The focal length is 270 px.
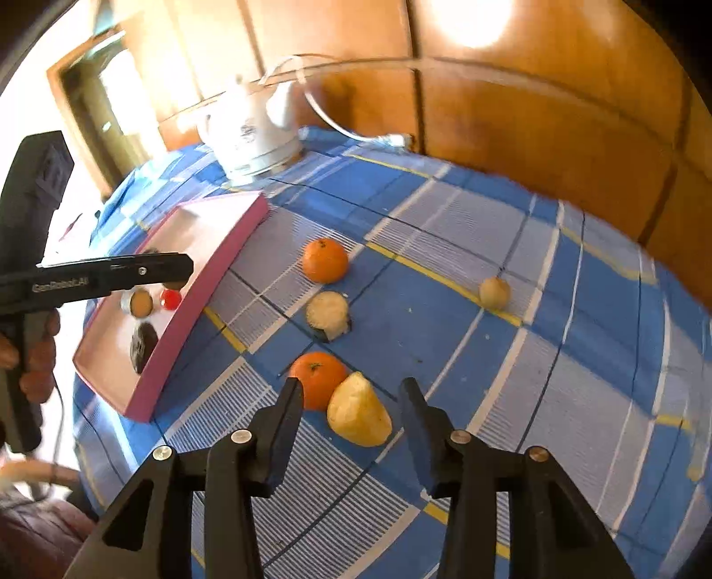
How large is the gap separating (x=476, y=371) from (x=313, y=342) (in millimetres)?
128

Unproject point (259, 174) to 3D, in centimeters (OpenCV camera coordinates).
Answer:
(-15.3, -22.9, 40.1)

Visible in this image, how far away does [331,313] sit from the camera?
20.2cm

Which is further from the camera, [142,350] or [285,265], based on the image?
[285,265]

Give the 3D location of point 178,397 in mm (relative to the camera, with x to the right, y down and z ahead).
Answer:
(-152, 76, 199)

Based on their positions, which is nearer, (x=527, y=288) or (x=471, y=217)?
(x=527, y=288)

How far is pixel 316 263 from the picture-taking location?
0.23m

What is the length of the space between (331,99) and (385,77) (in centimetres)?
13.4

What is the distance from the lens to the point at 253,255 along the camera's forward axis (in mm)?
287

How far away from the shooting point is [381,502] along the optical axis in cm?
14.1

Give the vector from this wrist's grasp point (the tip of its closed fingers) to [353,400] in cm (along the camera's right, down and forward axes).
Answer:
(0.1, 1.2, 1.3)

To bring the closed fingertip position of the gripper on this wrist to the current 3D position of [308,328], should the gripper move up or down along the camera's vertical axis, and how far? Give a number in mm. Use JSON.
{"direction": "up", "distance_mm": 22}

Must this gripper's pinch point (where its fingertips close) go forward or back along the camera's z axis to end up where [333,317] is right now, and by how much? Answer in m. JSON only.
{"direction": "forward", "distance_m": 0.071}

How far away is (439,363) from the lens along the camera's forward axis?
19.0 centimetres

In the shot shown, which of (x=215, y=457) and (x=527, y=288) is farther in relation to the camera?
(x=527, y=288)

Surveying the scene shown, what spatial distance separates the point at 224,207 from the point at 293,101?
0.656 feet

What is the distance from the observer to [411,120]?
35.7cm

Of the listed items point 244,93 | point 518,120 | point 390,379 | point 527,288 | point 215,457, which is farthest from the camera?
point 244,93

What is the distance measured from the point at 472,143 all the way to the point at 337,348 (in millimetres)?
357

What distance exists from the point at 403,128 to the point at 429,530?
0.51m

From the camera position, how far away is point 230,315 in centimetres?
24.3

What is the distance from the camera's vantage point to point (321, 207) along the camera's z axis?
0.32 metres

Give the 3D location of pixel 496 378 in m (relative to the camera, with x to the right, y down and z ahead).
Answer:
(0.106, 0.049, 0.175)

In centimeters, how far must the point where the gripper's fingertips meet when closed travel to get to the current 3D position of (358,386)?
1.8

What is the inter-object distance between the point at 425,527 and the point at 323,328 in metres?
0.16

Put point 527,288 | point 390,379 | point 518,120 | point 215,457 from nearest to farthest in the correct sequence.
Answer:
point 215,457 < point 390,379 < point 527,288 < point 518,120

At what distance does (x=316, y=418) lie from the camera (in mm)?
180
